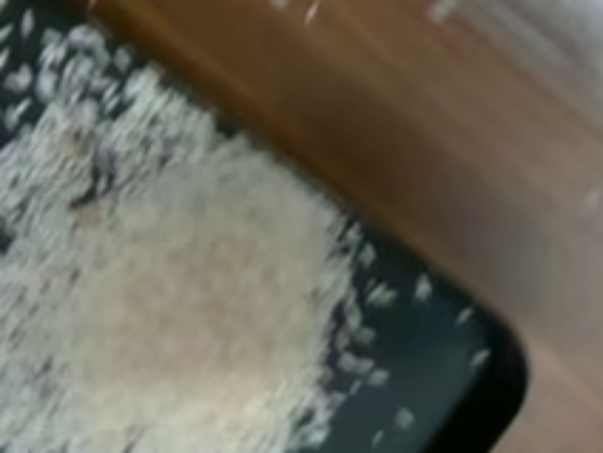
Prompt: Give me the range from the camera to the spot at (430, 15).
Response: around 32.8 cm

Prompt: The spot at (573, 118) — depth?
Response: around 32.5 cm

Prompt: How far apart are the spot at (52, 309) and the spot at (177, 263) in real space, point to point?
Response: around 4.7 cm

